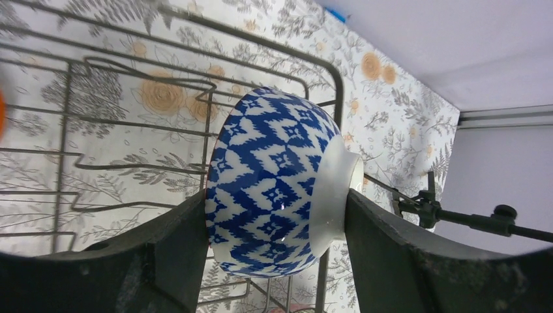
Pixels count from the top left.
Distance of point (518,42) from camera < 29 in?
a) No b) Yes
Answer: b) Yes
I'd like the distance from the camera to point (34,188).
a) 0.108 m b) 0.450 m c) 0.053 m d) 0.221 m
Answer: d) 0.221 m
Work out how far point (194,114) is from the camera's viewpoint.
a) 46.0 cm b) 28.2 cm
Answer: b) 28.2 cm
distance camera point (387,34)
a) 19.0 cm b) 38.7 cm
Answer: b) 38.7 cm
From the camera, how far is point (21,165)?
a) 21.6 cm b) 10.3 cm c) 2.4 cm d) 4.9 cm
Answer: a) 21.6 cm
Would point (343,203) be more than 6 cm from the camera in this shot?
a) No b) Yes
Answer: b) Yes
